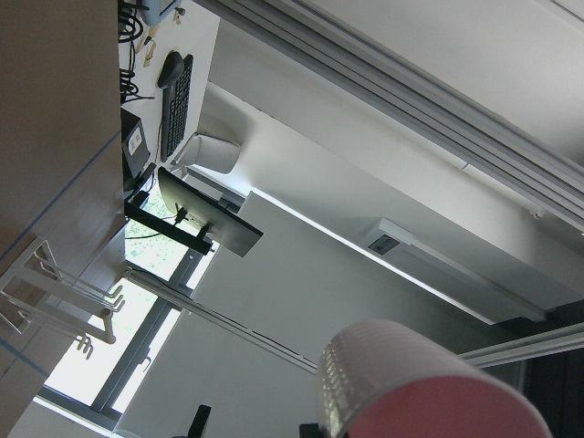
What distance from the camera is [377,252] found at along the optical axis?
2.956 meters

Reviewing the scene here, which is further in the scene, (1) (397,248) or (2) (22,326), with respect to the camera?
(1) (397,248)

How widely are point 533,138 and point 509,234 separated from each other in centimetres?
235.2

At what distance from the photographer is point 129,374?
2573mm

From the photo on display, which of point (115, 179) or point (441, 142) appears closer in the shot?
point (441, 142)

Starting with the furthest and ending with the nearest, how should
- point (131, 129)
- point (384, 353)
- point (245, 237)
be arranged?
point (245, 237) > point (131, 129) > point (384, 353)

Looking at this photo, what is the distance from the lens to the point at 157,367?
243.5 centimetres

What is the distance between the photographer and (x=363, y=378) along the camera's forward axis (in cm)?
18.0

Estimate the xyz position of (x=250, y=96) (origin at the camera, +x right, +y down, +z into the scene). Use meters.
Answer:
(-0.239, -0.713, 2.417)

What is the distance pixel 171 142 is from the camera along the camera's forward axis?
150.3cm

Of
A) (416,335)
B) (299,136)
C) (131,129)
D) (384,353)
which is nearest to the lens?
(384,353)

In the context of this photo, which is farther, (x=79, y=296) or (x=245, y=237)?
(x=245, y=237)

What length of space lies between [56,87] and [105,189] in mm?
378

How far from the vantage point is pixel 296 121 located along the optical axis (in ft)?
8.028

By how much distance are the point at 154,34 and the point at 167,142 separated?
54.2cm

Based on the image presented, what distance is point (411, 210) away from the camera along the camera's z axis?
2.577 meters

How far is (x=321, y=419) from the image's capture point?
200 millimetres

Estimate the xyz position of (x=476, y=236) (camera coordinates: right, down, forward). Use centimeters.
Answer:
(110.0, 9.1, 253.2)

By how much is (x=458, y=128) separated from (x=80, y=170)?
612 mm

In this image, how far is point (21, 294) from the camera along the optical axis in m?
0.768

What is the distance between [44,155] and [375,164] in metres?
2.086

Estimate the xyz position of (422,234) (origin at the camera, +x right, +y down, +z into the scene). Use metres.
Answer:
(0.836, 0.081, 2.721)

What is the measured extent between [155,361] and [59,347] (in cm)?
131.7
